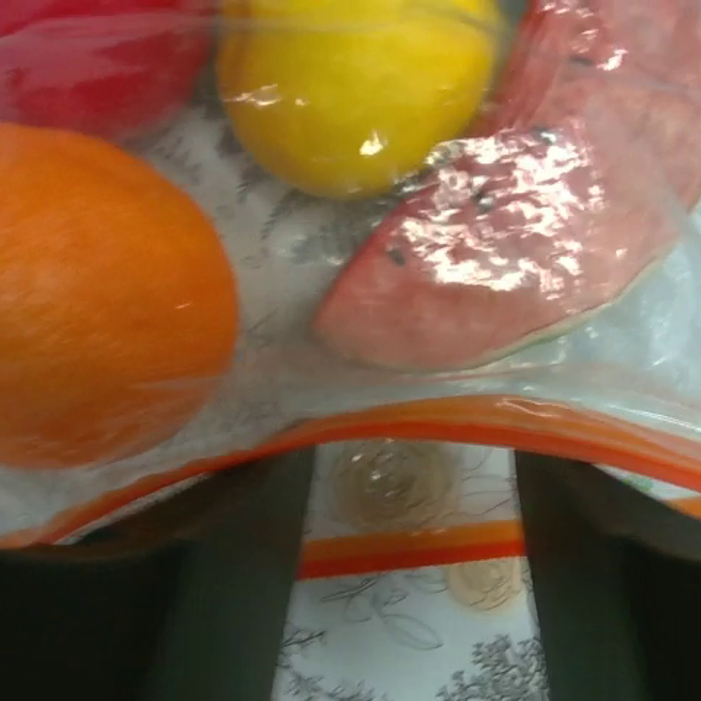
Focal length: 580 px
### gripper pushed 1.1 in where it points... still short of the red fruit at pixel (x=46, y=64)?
Yes

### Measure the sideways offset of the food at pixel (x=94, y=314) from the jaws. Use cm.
5.7 cm to the left or so.

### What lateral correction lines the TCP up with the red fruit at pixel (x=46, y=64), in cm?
For the red fruit at pixel (x=46, y=64): 8.0 cm to the left.

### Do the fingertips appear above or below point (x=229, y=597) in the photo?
The fingertips appear above point (x=229, y=597) in the photo.

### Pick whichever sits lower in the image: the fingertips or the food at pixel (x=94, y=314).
In the image, the fingertips appear lower than the food at pixel (x=94, y=314).

